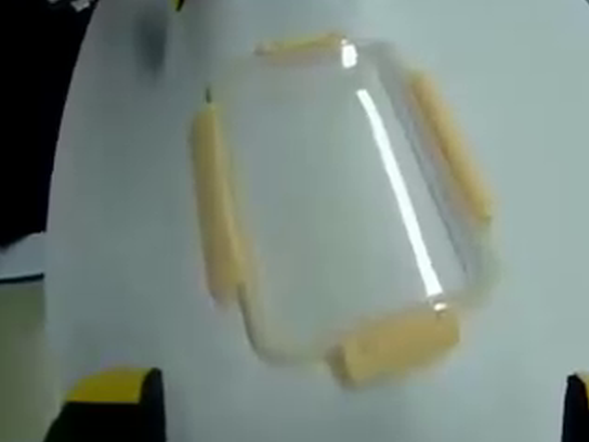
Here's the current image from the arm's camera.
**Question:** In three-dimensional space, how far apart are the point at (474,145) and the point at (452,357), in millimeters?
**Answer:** It's about 142 mm.

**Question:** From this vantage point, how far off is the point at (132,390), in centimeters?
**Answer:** Roughly 9.0 cm.

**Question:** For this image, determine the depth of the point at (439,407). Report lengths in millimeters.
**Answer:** It's roughly 180 mm from the lens.

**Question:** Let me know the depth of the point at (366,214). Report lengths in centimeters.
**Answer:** 22.3 cm or so.

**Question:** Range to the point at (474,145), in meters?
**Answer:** The depth is 0.242 m.

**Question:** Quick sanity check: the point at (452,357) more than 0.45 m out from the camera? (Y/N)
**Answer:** N.

